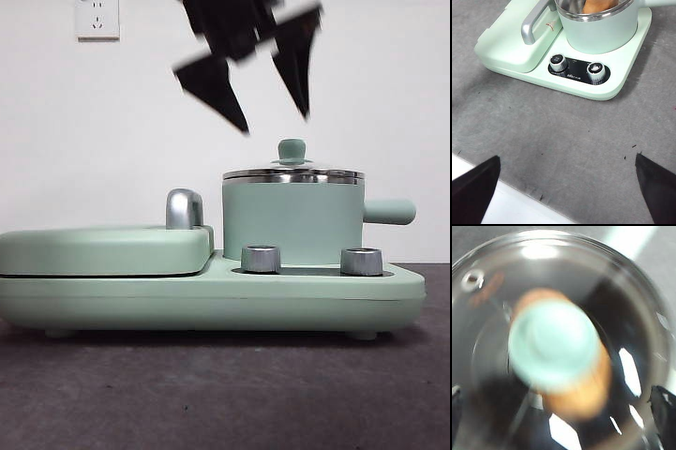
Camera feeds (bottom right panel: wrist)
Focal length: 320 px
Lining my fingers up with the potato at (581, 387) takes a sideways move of 14mm right.
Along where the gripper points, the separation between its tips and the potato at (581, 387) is 68mm.
